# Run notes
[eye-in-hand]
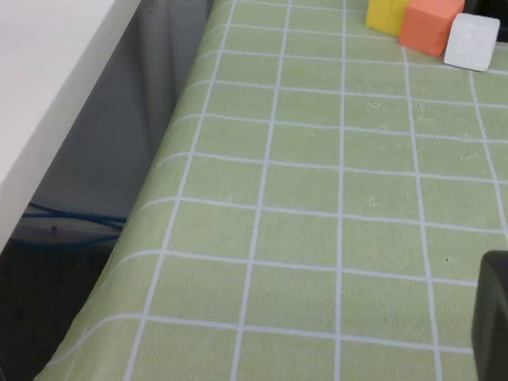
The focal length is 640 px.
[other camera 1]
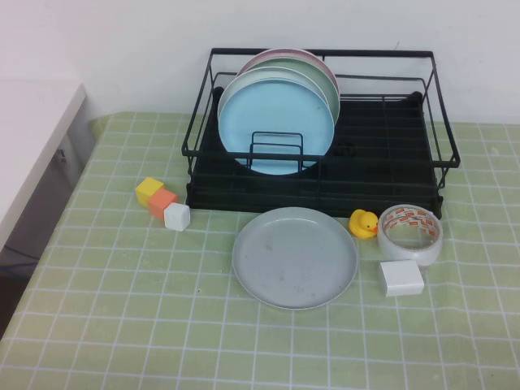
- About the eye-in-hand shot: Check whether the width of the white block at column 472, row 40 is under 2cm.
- No.
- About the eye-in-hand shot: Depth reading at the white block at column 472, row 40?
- ~48.0cm.
